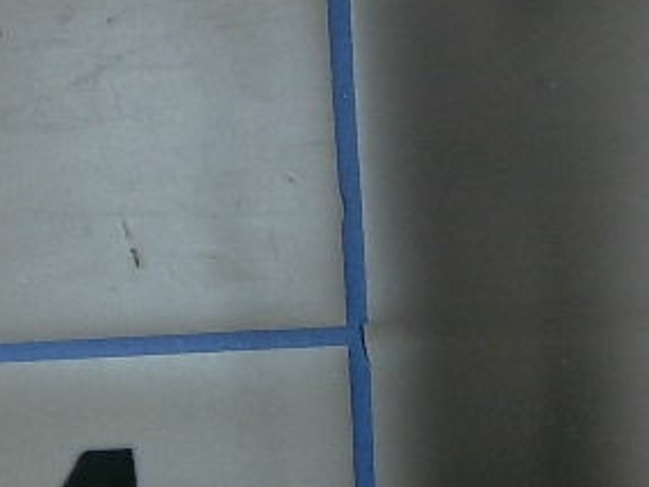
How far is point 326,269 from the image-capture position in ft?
1.643

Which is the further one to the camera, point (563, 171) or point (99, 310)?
point (99, 310)

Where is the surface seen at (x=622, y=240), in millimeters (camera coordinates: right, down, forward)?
(138, -2, 489)

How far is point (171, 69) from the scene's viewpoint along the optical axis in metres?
0.470

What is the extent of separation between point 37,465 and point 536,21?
0.323 m

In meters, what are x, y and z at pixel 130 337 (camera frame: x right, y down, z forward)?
(-0.092, 0.044, 0.518)

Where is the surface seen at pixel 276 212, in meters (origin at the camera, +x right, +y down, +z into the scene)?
(-0.022, -0.014, 0.492)

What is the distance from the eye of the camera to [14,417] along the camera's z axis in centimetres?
53.5

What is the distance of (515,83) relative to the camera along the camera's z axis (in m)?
0.466

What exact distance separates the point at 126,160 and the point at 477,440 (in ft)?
0.708

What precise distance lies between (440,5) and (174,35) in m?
0.118

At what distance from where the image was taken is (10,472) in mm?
547

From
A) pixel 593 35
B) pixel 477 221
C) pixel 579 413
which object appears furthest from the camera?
pixel 579 413

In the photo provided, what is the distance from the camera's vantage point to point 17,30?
46.7 cm

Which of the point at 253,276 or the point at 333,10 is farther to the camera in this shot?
the point at 253,276

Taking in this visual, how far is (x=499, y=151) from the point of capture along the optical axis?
1.565 feet

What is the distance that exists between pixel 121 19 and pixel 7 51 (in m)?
0.053

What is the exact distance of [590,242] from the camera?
49.0 centimetres

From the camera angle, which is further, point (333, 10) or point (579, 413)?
point (579, 413)

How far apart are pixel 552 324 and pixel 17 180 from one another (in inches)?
10.11

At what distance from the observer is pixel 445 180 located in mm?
483

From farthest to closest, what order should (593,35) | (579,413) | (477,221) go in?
1. (579,413)
2. (477,221)
3. (593,35)
